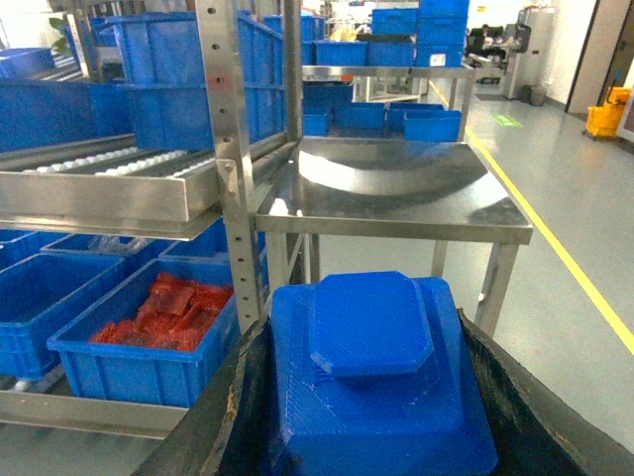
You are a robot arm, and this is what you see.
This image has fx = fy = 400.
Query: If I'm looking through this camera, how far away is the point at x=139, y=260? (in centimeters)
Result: 136.7 cm.
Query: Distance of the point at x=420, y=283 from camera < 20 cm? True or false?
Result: True.
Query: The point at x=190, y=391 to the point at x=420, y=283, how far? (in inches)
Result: 35.5 in.
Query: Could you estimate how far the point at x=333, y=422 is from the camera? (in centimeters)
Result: 6.9 cm.
